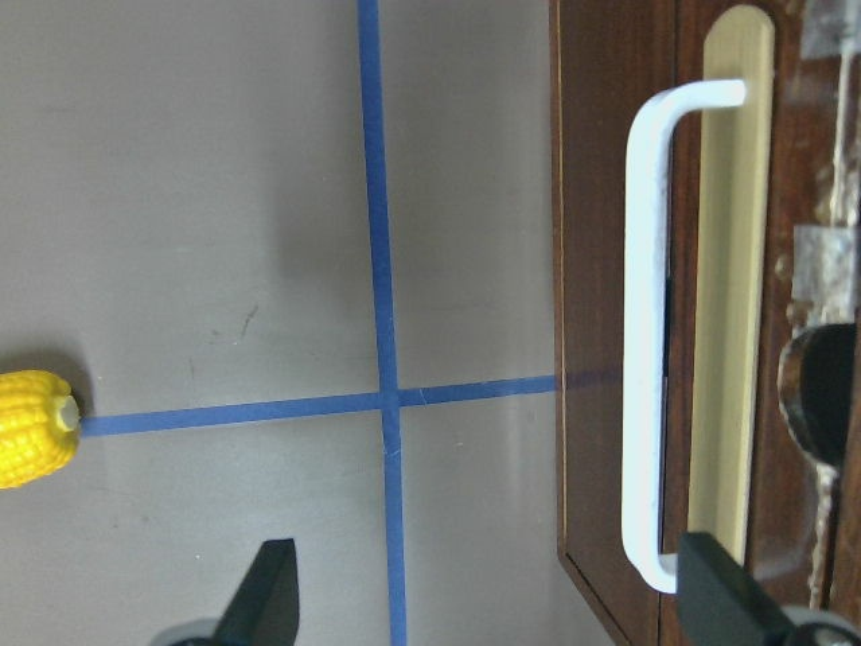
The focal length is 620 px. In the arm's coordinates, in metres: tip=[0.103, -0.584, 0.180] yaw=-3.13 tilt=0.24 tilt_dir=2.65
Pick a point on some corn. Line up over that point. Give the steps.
Corn: pixel (41, 420)
Going straight down, the gripper lands at: (386, 359)
Offset right in the image ≈ -0.156 m
Offset up in the image ≈ -0.006 m
Image right, in the arm's axes = (cos(yaw), sin(yaw)) = (cos(-3.13), sin(-3.13)) = (-1.000, -0.012)
Image up, in the arm's axes = (-sin(yaw), cos(yaw)) = (0.012, -1.000)
Move = offset right · image right + offset up · image up = -0.156 · (-1.000, -0.012) + (-0.006) · (0.012, -1.000) = (0.156, 0.008) m
Goal = tip + move = (0.103, -0.584) + (0.156, 0.008) = (0.259, -0.576) m
Length of the move = √(0.156² + 0.008²) = 0.156 m
Lined up already (within 0.02 m)? 0.156 ≥ 0.02, so no
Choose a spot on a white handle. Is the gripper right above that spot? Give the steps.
White handle: pixel (650, 137)
Going straight down, the gripper lands at: (386, 359)
Offset right in the image ≈ 0.059 m
Offset up in the image ≈ 0.104 m
Image right, in the arm's axes = (cos(yaw), sin(yaw)) = (cos(-3.13), sin(-3.13)) = (-1.000, -0.012)
Image up, in the arm's axes = (-sin(yaw), cos(yaw)) = (0.012, -1.000)
Move = offset right · image right + offset up · image up = 0.059 · (-1.000, -0.012) + 0.104 · (0.012, -1.000) = (-0.058, -0.105) m
Goal = tip + move = (0.103, -0.584) + (-0.058, -0.105) = (0.045, -0.689) m
Length of the move = √((-0.058)² + (-0.105)²) = 0.120 m
Lined up (within 0.02 m)? 0.120 ≥ 0.02, so no
